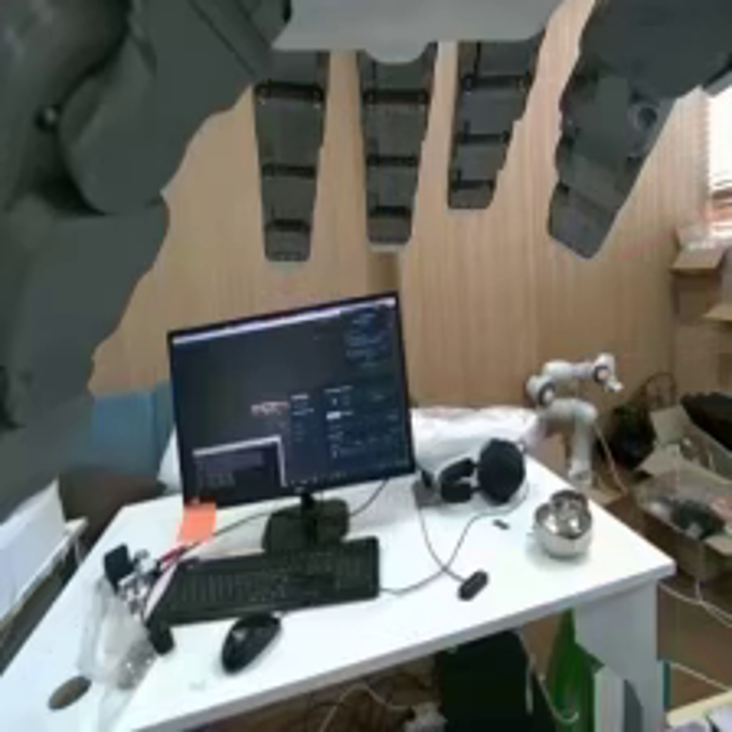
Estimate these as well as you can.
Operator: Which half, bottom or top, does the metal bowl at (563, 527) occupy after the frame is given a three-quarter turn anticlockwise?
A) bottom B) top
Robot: A)
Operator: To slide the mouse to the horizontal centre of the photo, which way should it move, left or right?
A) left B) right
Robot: B)
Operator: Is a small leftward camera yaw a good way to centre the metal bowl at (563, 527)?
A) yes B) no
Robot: B)
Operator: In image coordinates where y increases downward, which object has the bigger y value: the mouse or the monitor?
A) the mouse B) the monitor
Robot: A)
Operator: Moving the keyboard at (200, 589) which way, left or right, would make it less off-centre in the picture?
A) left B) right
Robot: B)
